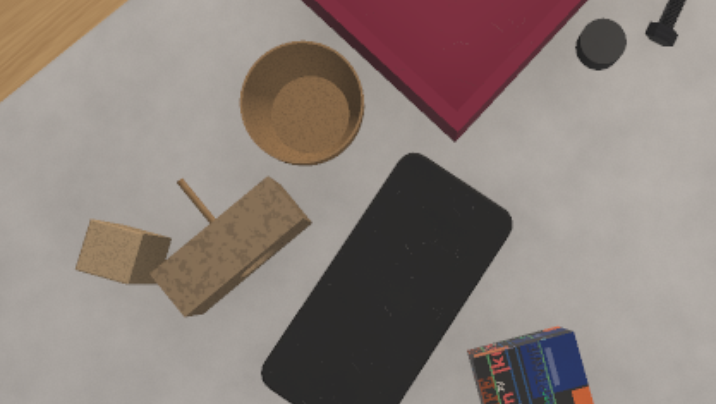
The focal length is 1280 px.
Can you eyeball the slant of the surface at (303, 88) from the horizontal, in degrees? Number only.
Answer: 1
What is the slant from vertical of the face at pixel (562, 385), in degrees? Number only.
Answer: 90
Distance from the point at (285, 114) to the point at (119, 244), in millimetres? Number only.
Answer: 132
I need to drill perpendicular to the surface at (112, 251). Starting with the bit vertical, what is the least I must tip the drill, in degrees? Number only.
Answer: 0
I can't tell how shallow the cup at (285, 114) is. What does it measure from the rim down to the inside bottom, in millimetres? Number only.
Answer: 54
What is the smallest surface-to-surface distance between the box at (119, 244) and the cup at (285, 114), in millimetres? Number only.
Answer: 73
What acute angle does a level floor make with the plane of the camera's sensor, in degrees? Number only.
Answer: 4
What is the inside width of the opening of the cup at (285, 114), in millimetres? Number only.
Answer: 64
